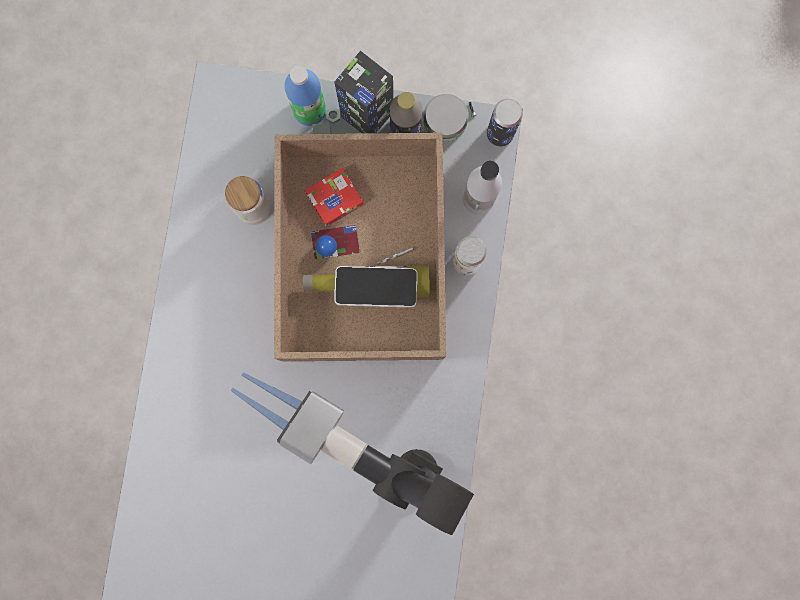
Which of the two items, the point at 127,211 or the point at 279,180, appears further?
the point at 127,211

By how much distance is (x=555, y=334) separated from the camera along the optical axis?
2673 mm

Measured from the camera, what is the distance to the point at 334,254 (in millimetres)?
1787

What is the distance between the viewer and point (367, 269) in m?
1.716

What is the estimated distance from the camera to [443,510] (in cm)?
129.9

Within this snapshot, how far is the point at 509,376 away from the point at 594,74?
913 millimetres

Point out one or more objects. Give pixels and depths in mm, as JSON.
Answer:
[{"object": "can", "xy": [446, 116], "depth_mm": 1783}, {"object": "box", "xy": [364, 94], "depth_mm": 1614}]

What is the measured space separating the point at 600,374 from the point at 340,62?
1.167 m

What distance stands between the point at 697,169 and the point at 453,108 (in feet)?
3.954

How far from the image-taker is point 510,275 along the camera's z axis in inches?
105.94

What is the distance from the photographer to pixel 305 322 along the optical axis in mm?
1773

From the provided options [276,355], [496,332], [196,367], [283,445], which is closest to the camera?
[283,445]

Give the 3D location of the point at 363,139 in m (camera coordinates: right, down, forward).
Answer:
(-0.065, -0.287, 1.691)

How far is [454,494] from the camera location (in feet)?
4.269

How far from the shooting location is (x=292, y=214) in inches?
70.69

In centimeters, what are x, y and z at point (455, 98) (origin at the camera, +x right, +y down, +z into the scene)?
(10.5, -38.0, 178.7)

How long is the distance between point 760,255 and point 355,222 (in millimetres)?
1432

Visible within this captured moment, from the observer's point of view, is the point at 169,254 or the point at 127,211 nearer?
the point at 169,254
